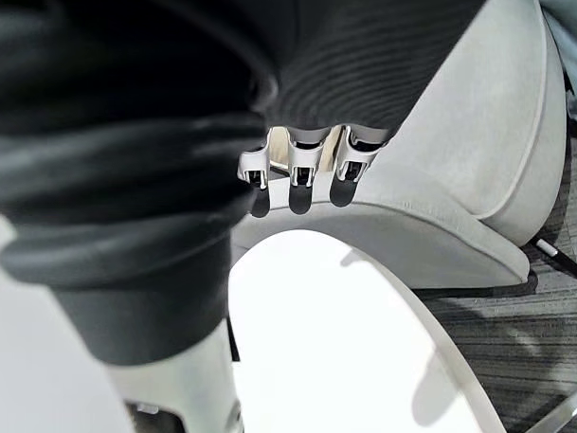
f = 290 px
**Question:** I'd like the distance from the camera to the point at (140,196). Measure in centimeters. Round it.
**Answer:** Approximately 5 cm.

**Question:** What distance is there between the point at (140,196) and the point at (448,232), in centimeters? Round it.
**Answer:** I get 38 cm.

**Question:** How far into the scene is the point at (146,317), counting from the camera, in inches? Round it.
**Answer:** About 2 in from the camera.

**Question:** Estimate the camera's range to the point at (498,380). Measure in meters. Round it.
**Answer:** About 0.56 m.

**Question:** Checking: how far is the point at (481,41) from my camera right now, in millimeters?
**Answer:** The point at (481,41) sits about 390 mm away.

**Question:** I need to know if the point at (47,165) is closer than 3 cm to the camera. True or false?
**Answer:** False

